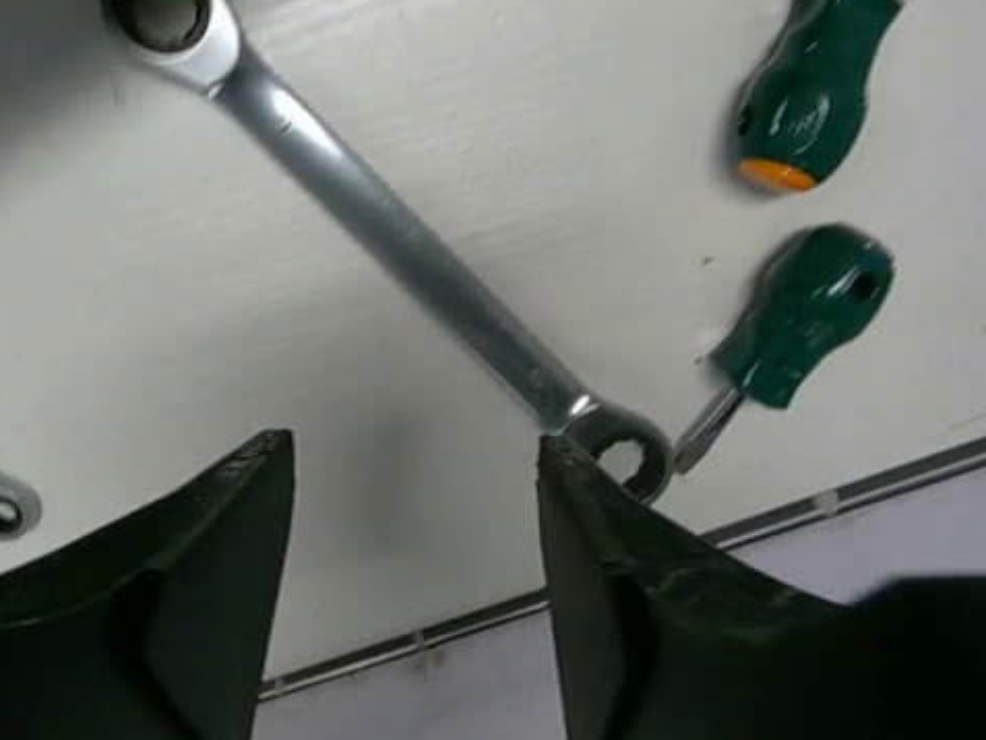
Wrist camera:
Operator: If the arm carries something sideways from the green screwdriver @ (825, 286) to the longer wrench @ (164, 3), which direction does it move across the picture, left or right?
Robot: left
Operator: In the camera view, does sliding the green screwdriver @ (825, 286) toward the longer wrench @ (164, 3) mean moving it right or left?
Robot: left
